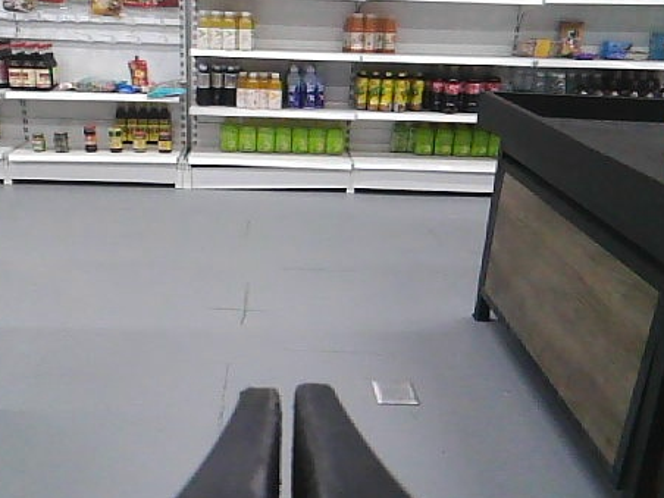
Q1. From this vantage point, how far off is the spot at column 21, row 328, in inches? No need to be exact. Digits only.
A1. 89

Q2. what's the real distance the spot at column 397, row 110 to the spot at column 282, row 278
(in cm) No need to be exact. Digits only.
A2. 161

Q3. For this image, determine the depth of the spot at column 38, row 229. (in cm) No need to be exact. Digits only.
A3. 319

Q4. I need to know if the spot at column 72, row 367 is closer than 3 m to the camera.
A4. Yes

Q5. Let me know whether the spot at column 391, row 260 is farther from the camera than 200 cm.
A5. Yes

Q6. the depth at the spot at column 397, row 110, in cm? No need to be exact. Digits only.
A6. 406

